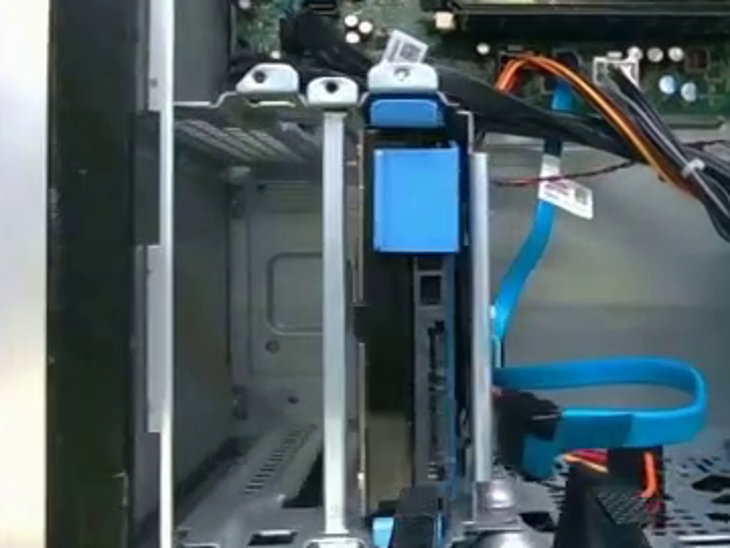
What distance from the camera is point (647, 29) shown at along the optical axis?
317mm

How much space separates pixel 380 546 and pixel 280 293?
17.7 cm

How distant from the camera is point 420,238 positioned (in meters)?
0.203

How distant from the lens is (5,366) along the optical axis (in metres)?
0.377

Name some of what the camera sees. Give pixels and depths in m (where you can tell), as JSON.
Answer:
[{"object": "looped blue cable", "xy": [601, 398]}, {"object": "drive cage", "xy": [276, 329], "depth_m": 0.363}, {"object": "disk", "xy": [412, 208], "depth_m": 0.203}]

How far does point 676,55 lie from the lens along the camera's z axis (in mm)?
322

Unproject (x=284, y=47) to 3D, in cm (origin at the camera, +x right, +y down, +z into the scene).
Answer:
(-3.2, -9.2, 32.6)

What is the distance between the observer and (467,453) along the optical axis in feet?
0.710

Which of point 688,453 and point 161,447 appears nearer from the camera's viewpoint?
point 161,447

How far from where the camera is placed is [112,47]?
0.191 m

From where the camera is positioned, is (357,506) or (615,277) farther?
(615,277)

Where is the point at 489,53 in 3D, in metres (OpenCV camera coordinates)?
(0.053, -0.094, 0.335)

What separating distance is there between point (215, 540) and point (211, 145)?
14.0cm

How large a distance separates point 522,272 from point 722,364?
12.9 cm

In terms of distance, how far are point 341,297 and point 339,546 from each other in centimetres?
6.2

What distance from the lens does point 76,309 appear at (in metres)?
0.194

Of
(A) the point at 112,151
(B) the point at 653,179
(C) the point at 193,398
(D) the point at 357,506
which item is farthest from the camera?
(B) the point at 653,179

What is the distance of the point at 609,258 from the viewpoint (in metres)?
0.356
